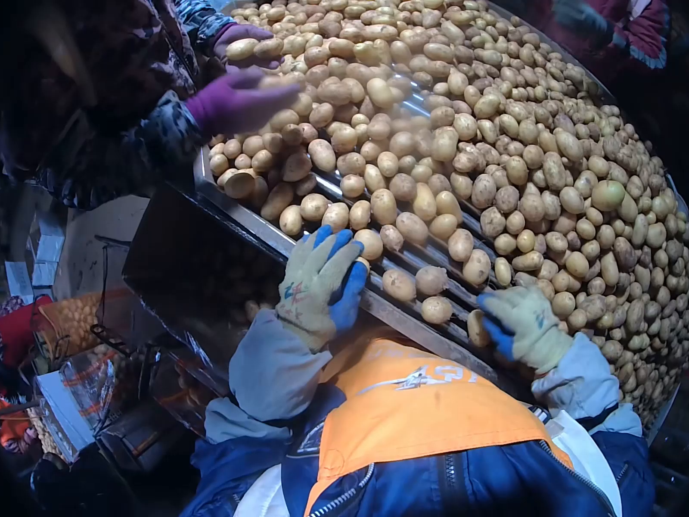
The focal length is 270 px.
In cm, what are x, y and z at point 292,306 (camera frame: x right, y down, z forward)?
(-6.1, 5.6, 30.3)

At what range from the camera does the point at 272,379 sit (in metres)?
0.273

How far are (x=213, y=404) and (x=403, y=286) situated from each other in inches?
13.56

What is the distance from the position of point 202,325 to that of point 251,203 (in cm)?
30.4

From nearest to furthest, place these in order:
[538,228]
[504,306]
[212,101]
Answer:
[212,101] → [504,306] → [538,228]

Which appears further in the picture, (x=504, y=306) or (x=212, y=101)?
(x=504, y=306)

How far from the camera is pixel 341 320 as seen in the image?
0.309 metres

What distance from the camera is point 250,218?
16.40 inches

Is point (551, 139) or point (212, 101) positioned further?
point (551, 139)

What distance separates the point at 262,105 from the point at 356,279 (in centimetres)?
26.7

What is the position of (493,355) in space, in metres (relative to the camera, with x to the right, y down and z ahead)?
(0.268, 0.178, 0.404)

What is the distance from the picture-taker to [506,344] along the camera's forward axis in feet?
1.021

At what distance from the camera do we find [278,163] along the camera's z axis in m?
0.437

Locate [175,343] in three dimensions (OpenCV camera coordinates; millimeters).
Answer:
(-453, 228, 575)

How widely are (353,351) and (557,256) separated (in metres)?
0.434

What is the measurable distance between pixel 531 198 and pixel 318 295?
1.266ft

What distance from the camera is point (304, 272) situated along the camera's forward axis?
31.0cm

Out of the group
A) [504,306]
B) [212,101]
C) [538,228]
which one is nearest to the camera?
[212,101]

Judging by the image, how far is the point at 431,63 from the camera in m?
0.424

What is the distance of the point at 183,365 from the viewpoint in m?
0.541

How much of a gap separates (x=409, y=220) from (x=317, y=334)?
22.8cm

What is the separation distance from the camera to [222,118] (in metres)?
0.300

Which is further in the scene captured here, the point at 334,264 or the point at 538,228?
the point at 538,228
